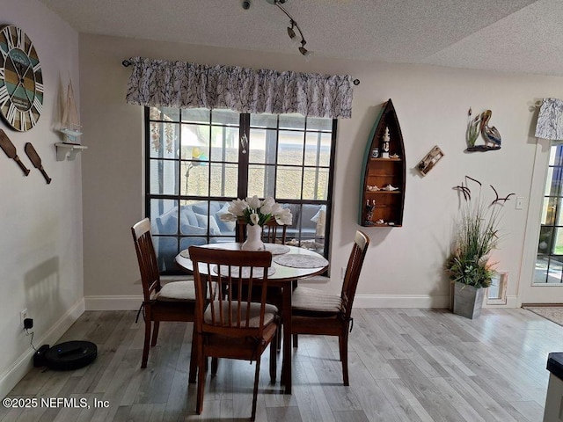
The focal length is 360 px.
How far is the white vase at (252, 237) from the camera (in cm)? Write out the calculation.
Edges: (255, 224), (255, 251)
Actual span ≈ 18.3 cm
Apparent span = 251 - 224 = 27 px
Distance = focal length × actual span / apparent span = 360 × 18.3 / 27 = 244.0 cm
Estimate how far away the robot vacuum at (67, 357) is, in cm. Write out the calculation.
Edges: (44, 358), (97, 352)
Actual span ≈ 35.5 cm
Apparent span = √((97 - 44)² + (358 - 352)²) = 53 px
Distance = focal length × actual span / apparent span = 360 × 35.5 / 53 = 241.1 cm
